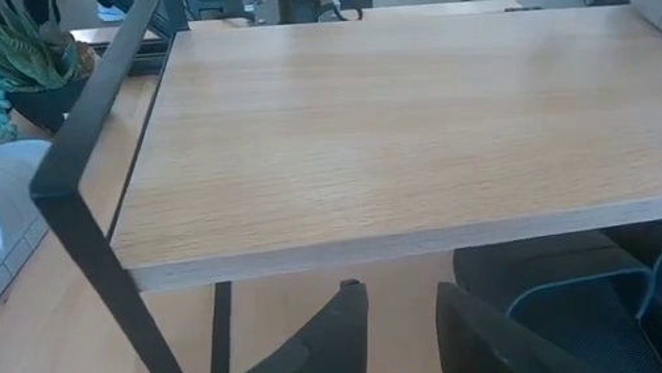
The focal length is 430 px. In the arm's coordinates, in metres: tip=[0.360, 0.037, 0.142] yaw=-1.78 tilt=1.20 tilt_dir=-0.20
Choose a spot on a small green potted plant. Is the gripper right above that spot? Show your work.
Small green potted plant: pixel (40, 63)
Where the gripper would land: (407, 327)
Error right in the picture ≈ -0.309 m
Error up in the picture ≈ 0.321 m
Picture right, in the arm's axes = (cos(yaw), sin(yaw)) = (cos(-1.78), sin(-1.78)) = (-0.208, -0.978)
Picture up, in the arm's axes = (-sin(yaw), cos(yaw)) = (0.978, -0.208)
Move = error right · picture right + error up · picture up = -0.309 · (-0.208, -0.978) + 0.321 · (0.978, -0.208) = (0.378, 0.235) m
Goal = tip + move = (0.360, 0.037) + (0.378, 0.235) = (0.738, 0.272) m
Length of the move = √(0.378² + 0.235²) = 0.445 m
Lined up (within 0.02 m)? 0.445 ≥ 0.02, so no
